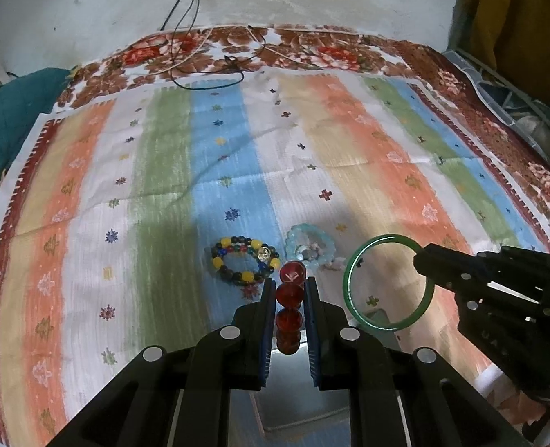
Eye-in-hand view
Can you tell how far pixel (99, 69) is from the camera in cm? Digits only.
58.6

Can you tell how far pixel (314, 267) is from the camera in cm? Digits only.
30.9

Can you tell how far pixel (416, 236) is from the camera in cm? Digits only.
34.8

Can you tell how far pixel (402, 151) is from the camera in cm? Digits only.
46.7

Can you tell how far pixel (182, 328) is from the camera in cm? Digits only.
25.1

Can you tell how far pixel (305, 389) is from the camera in cm? Digits only.
22.3

Tell me the distance from the viewpoint to pixel (285, 347). Report lengths in cm. Digits only.
12.2

Estimate the real-world distance between pixel (305, 389) and pixel (402, 151). Report lengths in cm. Digits only.
47.3

